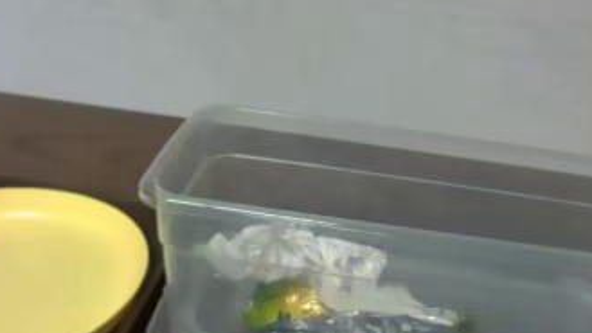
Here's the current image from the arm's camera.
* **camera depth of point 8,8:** 62 centimetres.
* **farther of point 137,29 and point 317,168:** Point 137,29.
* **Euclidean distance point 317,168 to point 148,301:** 14 centimetres.
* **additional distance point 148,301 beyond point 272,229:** 5 centimetres.
